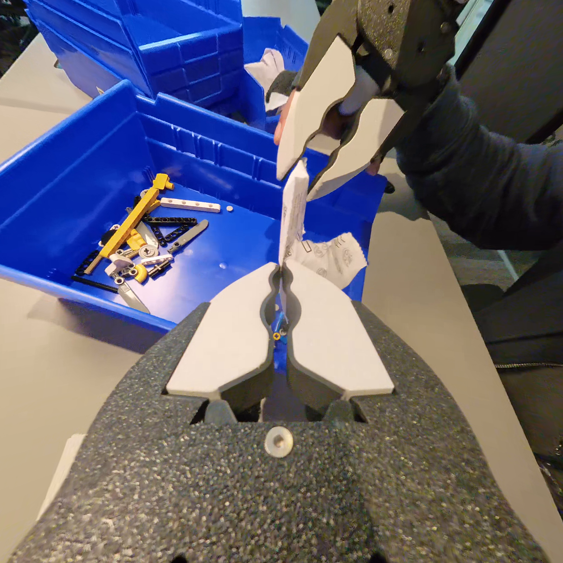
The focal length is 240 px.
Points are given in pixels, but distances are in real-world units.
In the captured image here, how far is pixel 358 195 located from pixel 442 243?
1.64 metres

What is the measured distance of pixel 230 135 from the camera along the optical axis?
9.57 inches

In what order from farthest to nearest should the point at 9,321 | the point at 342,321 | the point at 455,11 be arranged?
the point at 9,321 → the point at 455,11 → the point at 342,321

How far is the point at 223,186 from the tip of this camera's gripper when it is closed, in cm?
20.3

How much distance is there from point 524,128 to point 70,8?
0.83m

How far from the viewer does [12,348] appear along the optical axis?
8.02 inches

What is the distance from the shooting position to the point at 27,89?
452 millimetres

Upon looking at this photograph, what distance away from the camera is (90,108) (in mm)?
207

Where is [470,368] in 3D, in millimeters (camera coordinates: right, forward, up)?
(223, 278, -102)

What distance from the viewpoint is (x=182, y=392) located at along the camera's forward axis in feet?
0.21

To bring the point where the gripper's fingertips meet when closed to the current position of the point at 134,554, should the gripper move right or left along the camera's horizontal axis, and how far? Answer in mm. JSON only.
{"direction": "left", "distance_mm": 22}

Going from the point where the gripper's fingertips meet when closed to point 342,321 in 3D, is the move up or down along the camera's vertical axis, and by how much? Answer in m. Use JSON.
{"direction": "down", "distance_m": 0.024}

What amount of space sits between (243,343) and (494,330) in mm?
431

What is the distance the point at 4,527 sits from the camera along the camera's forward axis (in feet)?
0.52

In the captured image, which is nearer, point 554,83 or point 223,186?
point 223,186

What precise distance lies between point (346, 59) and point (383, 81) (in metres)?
0.04

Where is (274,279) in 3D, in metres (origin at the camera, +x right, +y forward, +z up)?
(-0.003, 0.117, 0.001)

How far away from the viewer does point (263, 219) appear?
316 mm

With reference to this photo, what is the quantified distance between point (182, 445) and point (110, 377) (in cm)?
21.1

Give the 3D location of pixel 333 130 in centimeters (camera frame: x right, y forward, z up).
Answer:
(4.5, 20.7, 13.2)

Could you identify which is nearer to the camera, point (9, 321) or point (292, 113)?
point (292, 113)

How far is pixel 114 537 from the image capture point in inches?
1.50

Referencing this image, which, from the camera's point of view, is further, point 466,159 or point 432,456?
point 466,159

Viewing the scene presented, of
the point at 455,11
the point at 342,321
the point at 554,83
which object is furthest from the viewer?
the point at 554,83

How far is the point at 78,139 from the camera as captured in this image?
20.4 cm

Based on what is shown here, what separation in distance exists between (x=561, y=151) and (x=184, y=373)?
462 millimetres

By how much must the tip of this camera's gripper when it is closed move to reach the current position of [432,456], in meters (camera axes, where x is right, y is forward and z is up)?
(0.033, -0.093, -0.047)
